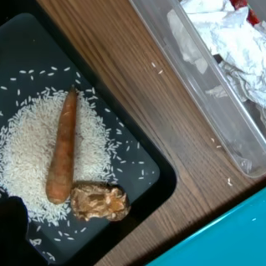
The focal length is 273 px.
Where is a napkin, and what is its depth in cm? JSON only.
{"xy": [248, 57], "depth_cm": 30.1}
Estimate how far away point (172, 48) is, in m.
0.33
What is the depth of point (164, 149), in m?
0.34
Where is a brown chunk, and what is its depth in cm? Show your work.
Position in the image: (100, 201)
Opposite edges: (71, 200), (128, 201)
Span in pixels = sqrt((128 - 71)^2 + (201 - 200)^2) = 57 px
True span: about 6.2 cm
Distance = focal length * true span / span in pixels = 273 * 6.2 / 57 = 29.7 cm
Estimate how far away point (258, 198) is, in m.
0.36
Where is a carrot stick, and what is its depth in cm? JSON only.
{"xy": [63, 157], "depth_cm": 28.4}
